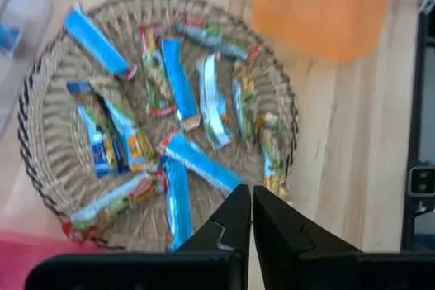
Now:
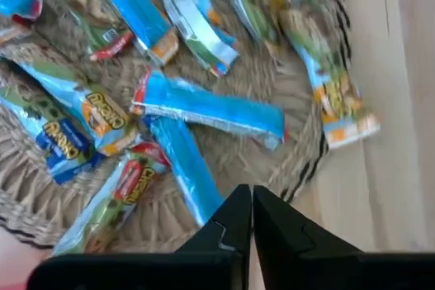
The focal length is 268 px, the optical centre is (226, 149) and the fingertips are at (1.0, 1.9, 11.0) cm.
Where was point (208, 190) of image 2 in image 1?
[185, 213]
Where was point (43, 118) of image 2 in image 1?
[104, 134]
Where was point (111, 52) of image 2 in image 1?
[159, 113]
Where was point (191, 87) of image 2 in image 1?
[197, 149]
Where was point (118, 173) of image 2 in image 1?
[134, 183]
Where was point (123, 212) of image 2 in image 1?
[128, 208]
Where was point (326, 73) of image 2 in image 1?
[273, 170]
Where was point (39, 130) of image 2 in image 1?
[98, 140]
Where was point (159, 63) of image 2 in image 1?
[183, 128]
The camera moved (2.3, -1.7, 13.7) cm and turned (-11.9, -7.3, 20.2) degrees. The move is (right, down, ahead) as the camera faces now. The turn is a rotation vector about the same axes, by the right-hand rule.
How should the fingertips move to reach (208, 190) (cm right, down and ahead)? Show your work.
Match in image 1: (185, 213)
Lens distortion: small
Corrected for the turn = (185, 213) rotated by (11.9, 7.3, -20.2) degrees = (234, 161)
Disparity in y = 161 - 190 = -29 px
Pixels from centre = 161 - 149 = 12 px
Depth = (focal length * move down - pixels from centre * move ahead) / disparity = (268 * (-1.7) - 12 * 13.7) / (-29) = (-455.6 - 164.4) / (-29) = -620 / (-29) = 21.4 cm
Right of the camera = (x - centre x) * depth / focal length = (208 - 226) * 21.4 / 268 = -1.4 cm
Down from the camera = (y - centre y) * depth / focal length = (190 - 149) * 21.4 / 268 = 3.3 cm
Offset = (right, down, depth) - fingertips = (-1.4, 3.3, 21.4) - (1.0, 1.9, 11.0) = (-2.4, 1.4, 10.4) cm
Between the fingers? no
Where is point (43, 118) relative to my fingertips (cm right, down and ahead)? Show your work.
Match in image 1: (104, 134)
Lens distortion: small
Corrected for the turn = (104, 134) rotated by (11.9, 7.3, -20.2) degrees = (134, 117)
Disparity in x = 134 - 43 = 91 px
Pixels from centre = 134 - 226 = -92 px
Depth = (focal length * move right - pixels from centre * move ahead) / disparity = (268 * 2.3 - (-92) * 13.7) / 91 = (616.4 - (-1260.4)) / 91 = 1876.8 / 91 = 20.6 cm
Right of the camera ~ -14.2 cm
Down from the camera ~ -2.4 cm
Offset = (right, down, depth) - fingertips = (-14.2, -2.4, 20.6) - (1.0, 1.9, 11.0) = (-15.2, -4.3, 9.6) cm
Between the fingers? no
